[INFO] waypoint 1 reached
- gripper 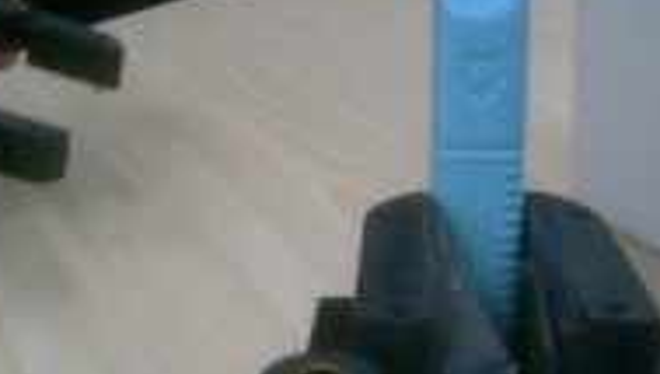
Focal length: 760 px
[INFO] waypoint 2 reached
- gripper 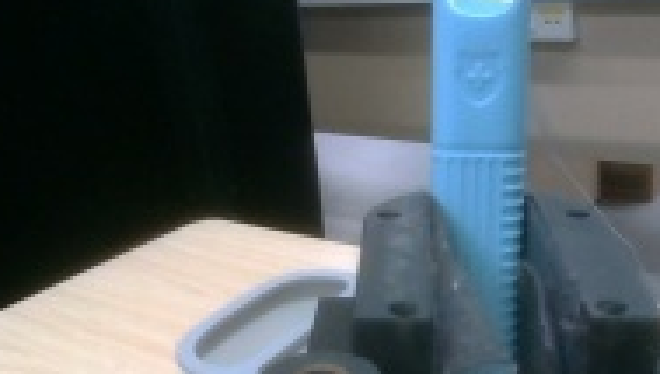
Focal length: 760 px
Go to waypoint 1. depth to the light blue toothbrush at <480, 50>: 3.6 inches.
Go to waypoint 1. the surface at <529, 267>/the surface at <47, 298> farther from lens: The surface at <47, 298>.
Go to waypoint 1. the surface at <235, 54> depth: 17.8 inches.
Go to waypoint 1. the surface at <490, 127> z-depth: 3.7 inches.
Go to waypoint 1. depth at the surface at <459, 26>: 3.6 inches.
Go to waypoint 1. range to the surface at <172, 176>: 13.8 inches.
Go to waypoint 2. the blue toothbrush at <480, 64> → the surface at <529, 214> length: 0.9 inches.
